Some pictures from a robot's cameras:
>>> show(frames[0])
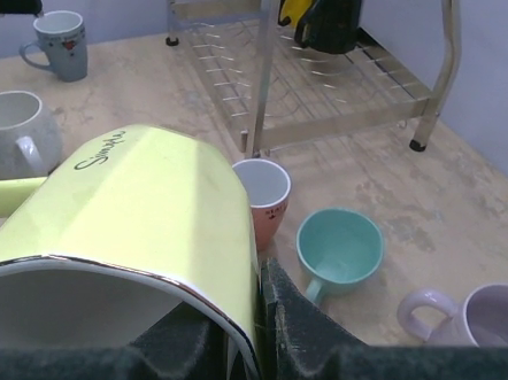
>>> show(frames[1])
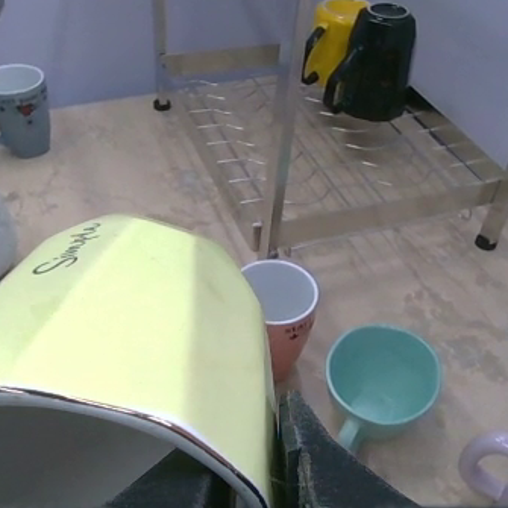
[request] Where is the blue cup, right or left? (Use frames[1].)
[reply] Right.
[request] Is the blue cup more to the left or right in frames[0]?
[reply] Right.
